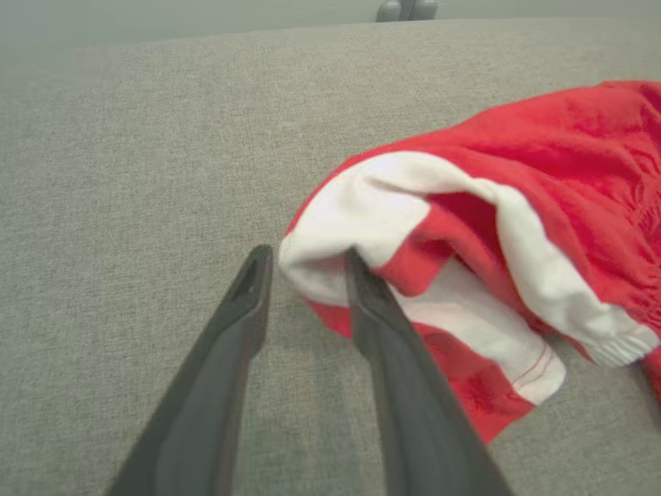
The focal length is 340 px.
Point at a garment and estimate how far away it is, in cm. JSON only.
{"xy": [542, 207], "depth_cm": 9.2}
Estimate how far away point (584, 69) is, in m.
0.27
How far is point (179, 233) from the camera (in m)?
0.18
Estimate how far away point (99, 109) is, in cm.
22.7
